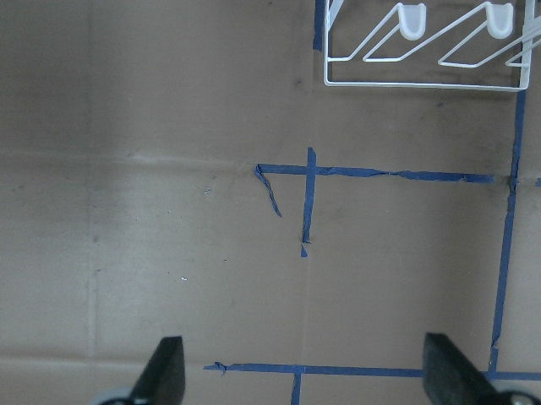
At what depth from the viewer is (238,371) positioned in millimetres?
477

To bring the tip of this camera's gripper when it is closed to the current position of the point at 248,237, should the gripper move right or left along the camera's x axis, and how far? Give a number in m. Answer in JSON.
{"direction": "left", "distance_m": 0.039}

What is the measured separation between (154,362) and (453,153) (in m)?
0.429

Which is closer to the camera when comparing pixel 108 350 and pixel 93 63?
pixel 93 63

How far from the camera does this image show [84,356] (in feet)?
1.544

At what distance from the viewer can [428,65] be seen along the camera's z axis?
0.447 m

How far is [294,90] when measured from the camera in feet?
1.465

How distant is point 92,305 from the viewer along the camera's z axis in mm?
465

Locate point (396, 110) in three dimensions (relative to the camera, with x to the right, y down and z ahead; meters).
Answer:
(0.142, -0.106, 0.451)

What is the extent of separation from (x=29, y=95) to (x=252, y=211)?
283 millimetres

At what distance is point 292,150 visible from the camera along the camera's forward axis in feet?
1.486

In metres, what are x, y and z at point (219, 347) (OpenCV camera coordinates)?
(-0.064, 0.174, 0.473)

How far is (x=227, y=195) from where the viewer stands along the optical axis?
0.456 m

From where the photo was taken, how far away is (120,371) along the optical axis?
0.474 meters

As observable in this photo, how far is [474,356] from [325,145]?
12.50 inches

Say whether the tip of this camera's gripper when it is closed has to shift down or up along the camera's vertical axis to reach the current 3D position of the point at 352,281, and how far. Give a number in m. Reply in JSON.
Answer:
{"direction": "down", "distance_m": 0.037}

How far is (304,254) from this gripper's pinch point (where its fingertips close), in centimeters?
30.6

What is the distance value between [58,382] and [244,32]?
1.540ft

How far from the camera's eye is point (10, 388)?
47.3cm

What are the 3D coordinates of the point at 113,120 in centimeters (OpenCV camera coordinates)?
(-17.9, -9.3, 44.5)

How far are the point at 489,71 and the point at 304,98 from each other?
0.215 metres

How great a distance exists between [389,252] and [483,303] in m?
0.133

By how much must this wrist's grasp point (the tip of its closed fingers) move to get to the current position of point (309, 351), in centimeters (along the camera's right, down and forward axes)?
(3.4, 12.3, 31.6)
